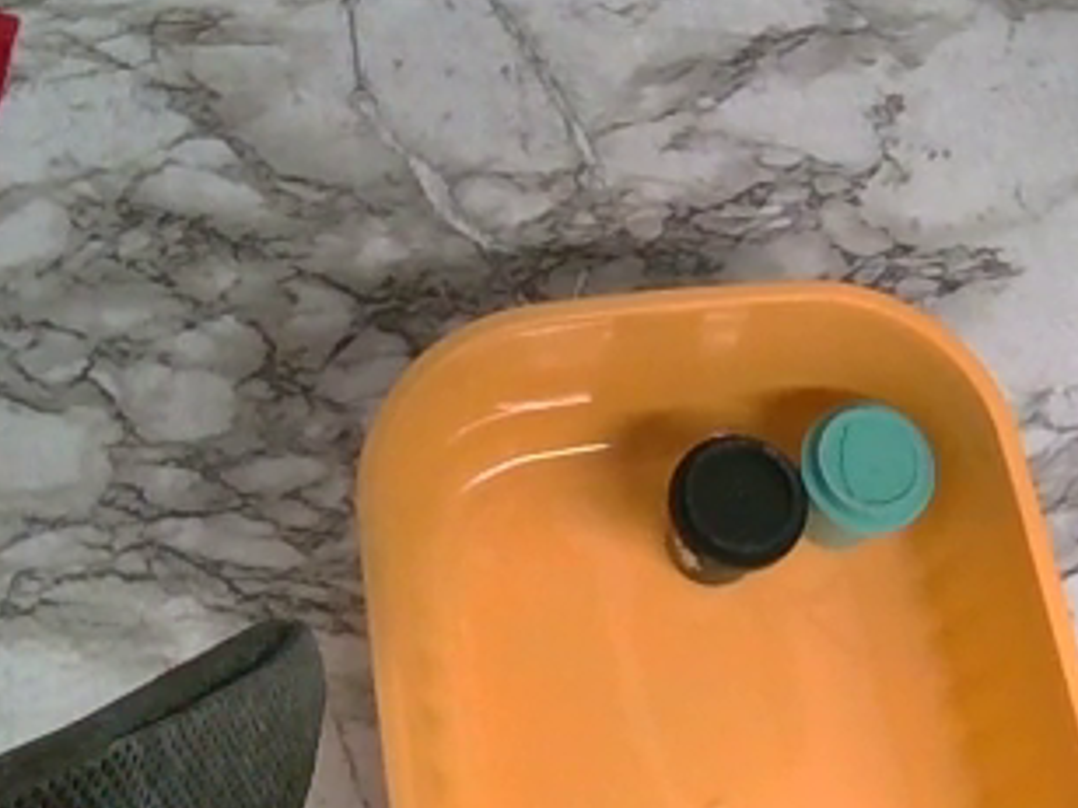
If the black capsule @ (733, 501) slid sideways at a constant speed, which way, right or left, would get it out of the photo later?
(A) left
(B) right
A
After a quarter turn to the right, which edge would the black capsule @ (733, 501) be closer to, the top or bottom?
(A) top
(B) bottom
B
